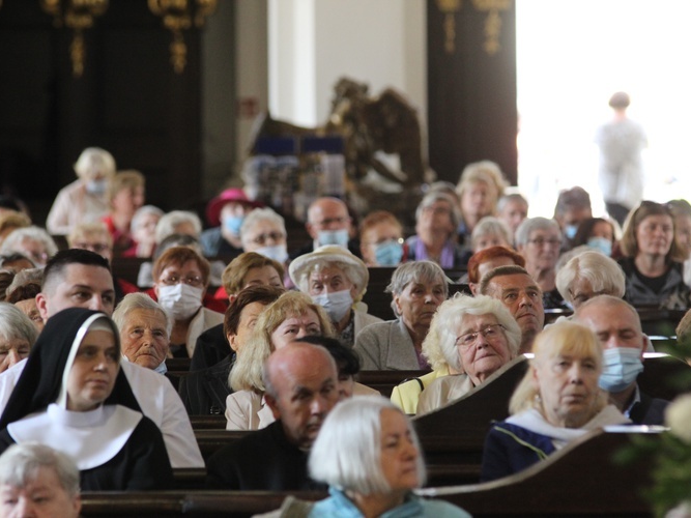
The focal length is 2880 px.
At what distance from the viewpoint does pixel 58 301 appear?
1068 centimetres

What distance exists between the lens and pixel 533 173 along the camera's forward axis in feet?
110

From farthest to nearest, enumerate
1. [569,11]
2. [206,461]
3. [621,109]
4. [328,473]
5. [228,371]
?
[569,11], [621,109], [228,371], [206,461], [328,473]

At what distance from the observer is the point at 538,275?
1631 centimetres

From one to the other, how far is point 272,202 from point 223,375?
46.5 feet

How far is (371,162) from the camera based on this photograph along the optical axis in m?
28.8

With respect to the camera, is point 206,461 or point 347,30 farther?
point 347,30

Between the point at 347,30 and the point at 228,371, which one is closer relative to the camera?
the point at 228,371

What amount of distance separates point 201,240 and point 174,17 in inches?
483

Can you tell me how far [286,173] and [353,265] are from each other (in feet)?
39.4

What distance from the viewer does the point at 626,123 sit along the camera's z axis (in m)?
28.3

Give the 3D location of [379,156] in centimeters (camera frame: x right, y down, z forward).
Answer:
(36, -106, 3004)

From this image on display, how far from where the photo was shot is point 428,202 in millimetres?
18673

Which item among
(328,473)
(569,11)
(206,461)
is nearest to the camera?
(328,473)

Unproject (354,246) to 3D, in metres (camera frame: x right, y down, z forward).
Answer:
(0.06, -0.08, 18.55)

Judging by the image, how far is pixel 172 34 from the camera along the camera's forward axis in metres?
33.0

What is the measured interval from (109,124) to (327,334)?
75.4ft

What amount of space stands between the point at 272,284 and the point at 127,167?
789 inches

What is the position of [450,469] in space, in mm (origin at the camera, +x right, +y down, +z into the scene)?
(320, 644, 8819)

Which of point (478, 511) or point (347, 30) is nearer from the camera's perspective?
point (478, 511)

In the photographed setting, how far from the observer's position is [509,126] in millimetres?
32684

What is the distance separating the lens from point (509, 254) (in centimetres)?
1398

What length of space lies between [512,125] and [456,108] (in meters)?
0.70
